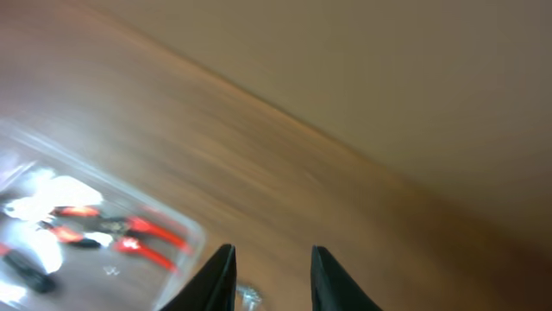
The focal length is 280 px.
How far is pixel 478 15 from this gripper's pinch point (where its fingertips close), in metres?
0.372

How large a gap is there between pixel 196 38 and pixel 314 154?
1.069ft

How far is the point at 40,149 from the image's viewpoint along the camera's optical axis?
1.440 ft

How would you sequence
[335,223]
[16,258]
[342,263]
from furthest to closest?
[335,223], [342,263], [16,258]

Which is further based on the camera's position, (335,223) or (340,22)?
(335,223)

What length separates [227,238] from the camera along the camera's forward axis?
44.8 centimetres

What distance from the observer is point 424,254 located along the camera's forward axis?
0.521m

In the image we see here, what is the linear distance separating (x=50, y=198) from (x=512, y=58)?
25.48 inches

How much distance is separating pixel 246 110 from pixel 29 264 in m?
0.412

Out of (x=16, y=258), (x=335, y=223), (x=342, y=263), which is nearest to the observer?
(x=16, y=258)

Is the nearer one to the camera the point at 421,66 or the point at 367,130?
the point at 421,66

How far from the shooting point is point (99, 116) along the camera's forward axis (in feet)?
1.604

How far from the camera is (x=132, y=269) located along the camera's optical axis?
1.299ft

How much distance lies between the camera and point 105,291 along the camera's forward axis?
1.235 feet

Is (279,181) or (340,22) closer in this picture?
(340,22)

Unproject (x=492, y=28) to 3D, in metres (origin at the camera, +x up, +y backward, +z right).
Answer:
(0.143, -0.317, 0.251)

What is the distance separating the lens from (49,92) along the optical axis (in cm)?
48.6

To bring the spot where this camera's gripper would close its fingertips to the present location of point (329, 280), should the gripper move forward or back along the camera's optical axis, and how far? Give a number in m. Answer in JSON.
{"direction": "back", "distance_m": 0.027}

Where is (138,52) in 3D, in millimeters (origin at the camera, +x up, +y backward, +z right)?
(210, -572, -277)

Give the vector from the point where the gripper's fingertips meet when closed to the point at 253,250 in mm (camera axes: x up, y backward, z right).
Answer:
(-120, -354, -32)

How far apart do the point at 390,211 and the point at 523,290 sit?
0.974 feet

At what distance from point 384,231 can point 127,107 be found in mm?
528

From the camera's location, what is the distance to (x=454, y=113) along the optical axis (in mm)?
424

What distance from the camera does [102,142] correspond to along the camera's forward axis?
1.540 feet

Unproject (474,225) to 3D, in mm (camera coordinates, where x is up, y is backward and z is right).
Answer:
(-148, -581, 423)

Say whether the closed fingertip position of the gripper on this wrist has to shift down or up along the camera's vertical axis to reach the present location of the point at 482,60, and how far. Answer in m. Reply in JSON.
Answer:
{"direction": "up", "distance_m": 0.153}

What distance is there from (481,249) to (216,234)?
0.525 metres
